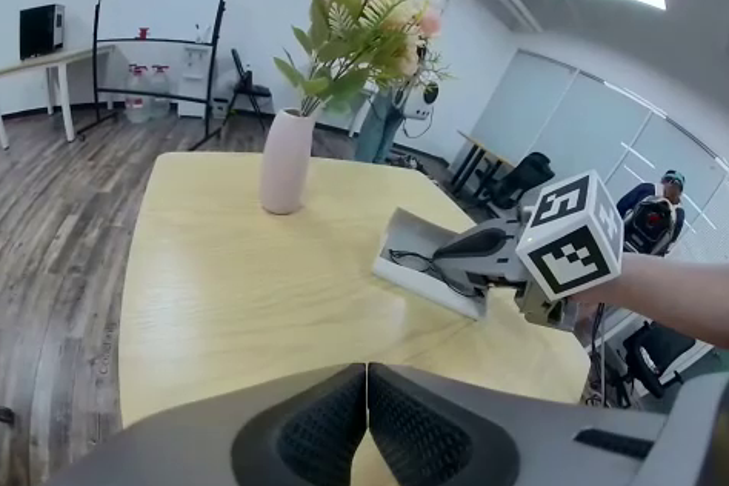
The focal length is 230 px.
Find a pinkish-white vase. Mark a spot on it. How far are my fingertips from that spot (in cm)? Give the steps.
Where the fingertips would meet: pixel (382, 357), depth ~ 11.0 cm
Pinkish-white vase: pixel (285, 159), depth ~ 25.0 cm
Ahead = object depth - fingertip depth = 25.0 - 11.0 = 14.0 cm
Right of the fingertips ~ -10.1 cm
Down from the fingertips ~ -15.8 cm
Total distance = sqrt(ahead**2 + right**2 + down**2) = sqrt(14.0**2 + (-10.1)**2 + (-15.8)**2) = 23.4 cm
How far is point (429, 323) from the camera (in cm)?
26.1
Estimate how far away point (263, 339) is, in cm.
18.5
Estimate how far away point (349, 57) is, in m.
0.19
